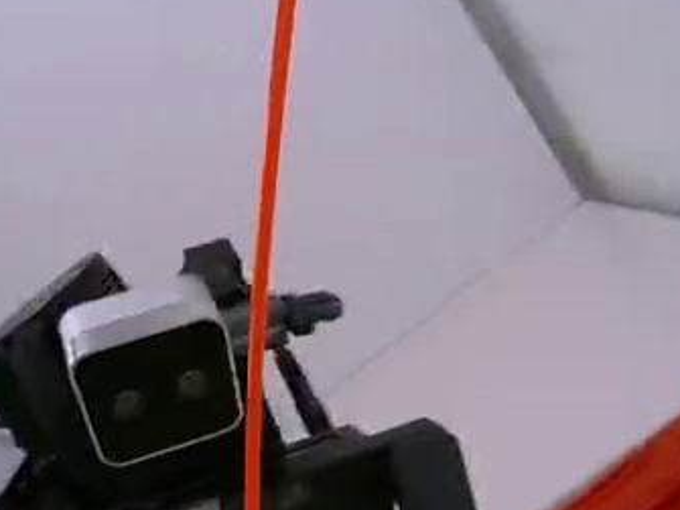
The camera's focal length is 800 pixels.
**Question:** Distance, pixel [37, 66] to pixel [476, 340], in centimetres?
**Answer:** ~52.6 cm

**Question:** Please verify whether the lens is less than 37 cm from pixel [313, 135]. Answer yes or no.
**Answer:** No

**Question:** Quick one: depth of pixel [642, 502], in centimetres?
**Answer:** ~49.8 cm

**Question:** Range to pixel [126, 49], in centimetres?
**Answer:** ~82.1 cm

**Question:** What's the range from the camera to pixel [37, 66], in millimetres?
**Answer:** ~803 mm

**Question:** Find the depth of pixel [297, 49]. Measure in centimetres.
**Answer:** ~86.2 cm

